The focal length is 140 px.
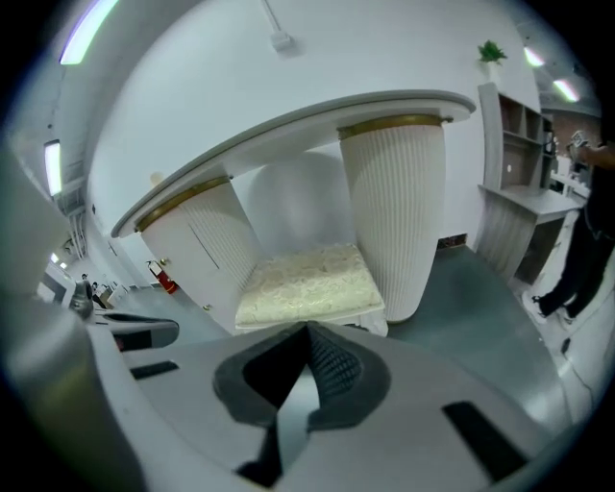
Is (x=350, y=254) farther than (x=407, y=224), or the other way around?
(x=350, y=254)

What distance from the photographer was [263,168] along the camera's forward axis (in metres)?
0.668

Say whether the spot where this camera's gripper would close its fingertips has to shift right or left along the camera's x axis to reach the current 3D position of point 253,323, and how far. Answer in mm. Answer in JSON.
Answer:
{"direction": "left", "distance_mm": 115}

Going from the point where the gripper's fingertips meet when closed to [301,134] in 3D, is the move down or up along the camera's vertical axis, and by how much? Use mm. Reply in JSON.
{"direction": "up", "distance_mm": 267}

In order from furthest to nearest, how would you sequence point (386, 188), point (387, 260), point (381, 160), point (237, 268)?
point (237, 268), point (387, 260), point (386, 188), point (381, 160)

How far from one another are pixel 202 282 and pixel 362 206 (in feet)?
1.737

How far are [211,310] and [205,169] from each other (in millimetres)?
476

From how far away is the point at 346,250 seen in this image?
1.324ft

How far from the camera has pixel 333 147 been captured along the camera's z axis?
1.921 ft

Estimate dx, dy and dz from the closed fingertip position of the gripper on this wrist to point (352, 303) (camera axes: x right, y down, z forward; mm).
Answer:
(88, 52, 154)

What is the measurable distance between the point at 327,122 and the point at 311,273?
0.317m

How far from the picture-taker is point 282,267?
416 millimetres

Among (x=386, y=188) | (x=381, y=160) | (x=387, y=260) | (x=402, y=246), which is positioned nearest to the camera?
(x=381, y=160)

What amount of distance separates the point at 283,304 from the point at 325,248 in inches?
8.49

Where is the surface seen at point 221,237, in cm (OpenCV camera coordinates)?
(-27.0, -3.2, 40.2)

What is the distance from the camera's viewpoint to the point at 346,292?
0.280 m

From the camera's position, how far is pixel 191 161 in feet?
0.617

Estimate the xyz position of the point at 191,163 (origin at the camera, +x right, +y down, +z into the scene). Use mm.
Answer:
(-208, -149, 191)

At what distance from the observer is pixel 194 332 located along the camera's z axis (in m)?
0.839

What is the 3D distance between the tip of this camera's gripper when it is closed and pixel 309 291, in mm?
206

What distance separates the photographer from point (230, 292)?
0.449 meters

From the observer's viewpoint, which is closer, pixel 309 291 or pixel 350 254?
pixel 309 291

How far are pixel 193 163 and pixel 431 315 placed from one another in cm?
92.5

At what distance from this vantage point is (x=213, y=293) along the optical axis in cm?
42.3

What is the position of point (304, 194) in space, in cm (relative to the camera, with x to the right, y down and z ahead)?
(-2.9, -27.9, 72.3)

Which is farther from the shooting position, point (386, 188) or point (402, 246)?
point (402, 246)

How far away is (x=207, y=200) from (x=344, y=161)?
0.399 metres
